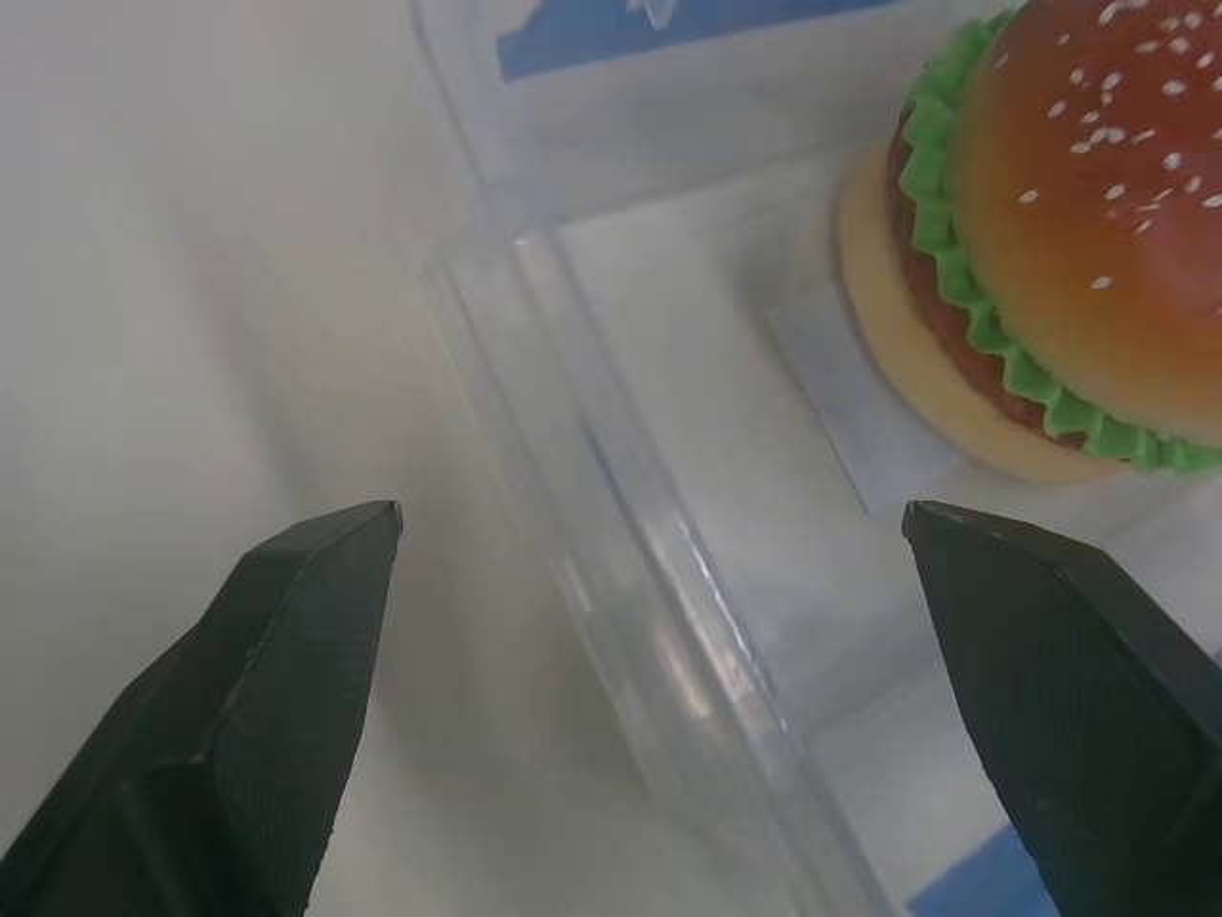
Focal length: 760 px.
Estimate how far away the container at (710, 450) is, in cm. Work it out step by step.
Physical size ≈ 17.7 cm
Endpoints: (707, 39), (713, 835)
Apparent size = √((713 - 707)² + (835 - 39)²) = 796 px
Depth = focal length × physical size / apparent size = 760 × 17.7 / 796 = 16.9 cm
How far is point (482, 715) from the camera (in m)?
0.132
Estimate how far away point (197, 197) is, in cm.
14.4
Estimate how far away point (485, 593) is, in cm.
13.8
